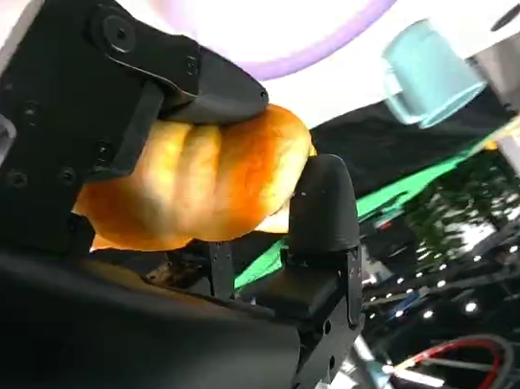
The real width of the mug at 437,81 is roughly 10.9 centimeters.
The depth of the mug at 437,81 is 38.9 centimeters.
